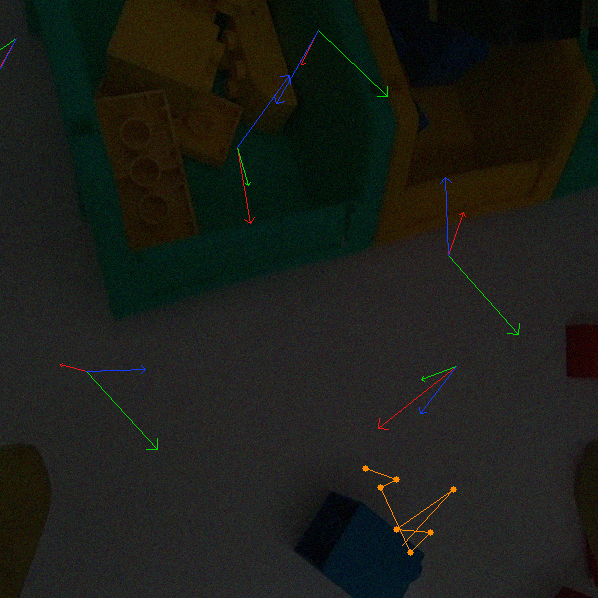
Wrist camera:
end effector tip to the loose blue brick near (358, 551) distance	5.9 inches
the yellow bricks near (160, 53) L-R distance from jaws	left by 2.4 inches
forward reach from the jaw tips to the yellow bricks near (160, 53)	6.4 inches
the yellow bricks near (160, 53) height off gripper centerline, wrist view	up by 2.4 inches
